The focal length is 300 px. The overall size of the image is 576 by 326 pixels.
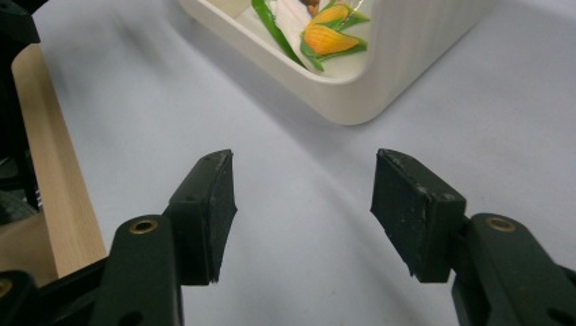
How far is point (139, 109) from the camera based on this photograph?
24.6cm

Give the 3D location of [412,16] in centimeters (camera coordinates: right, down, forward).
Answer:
(5.1, -6.0, 11.9)

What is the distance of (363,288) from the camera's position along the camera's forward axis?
0.134 metres

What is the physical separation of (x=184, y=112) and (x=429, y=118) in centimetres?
17.2

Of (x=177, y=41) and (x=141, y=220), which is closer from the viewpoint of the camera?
(x=141, y=220)

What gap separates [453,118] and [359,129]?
5.0cm

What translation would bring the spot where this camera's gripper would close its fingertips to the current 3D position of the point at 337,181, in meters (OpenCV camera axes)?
(0.019, 0.001, 0.049)

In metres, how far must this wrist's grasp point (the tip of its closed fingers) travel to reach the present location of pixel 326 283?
0.056

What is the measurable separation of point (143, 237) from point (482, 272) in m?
0.074

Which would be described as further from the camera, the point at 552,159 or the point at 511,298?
the point at 552,159

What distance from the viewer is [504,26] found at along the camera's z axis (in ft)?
0.571

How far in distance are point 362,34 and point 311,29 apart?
0.036 m

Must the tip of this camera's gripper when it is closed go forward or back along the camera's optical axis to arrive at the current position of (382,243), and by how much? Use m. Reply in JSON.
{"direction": "forward", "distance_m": 0.028}

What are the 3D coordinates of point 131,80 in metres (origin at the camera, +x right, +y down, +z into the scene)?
(-0.144, -0.077, 0.271)

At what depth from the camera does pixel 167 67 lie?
262mm

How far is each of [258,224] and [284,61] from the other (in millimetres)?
88

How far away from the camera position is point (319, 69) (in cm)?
20.1

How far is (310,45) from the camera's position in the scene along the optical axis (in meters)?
0.210

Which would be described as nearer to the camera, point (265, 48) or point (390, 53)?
point (390, 53)

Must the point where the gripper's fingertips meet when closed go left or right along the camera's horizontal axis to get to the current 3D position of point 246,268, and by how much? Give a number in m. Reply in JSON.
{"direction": "left", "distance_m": 0.030}

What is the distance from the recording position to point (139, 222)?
7.1cm

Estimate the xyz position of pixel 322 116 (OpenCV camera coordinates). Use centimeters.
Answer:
(2.2, -3.0, 18.5)

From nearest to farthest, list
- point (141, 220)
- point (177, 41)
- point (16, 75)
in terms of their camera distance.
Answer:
point (141, 220), point (177, 41), point (16, 75)

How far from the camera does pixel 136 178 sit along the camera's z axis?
0.688 ft

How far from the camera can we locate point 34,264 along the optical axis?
21.4 centimetres

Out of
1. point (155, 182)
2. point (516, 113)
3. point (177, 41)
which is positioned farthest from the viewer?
point (177, 41)

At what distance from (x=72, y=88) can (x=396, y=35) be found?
12.38 inches
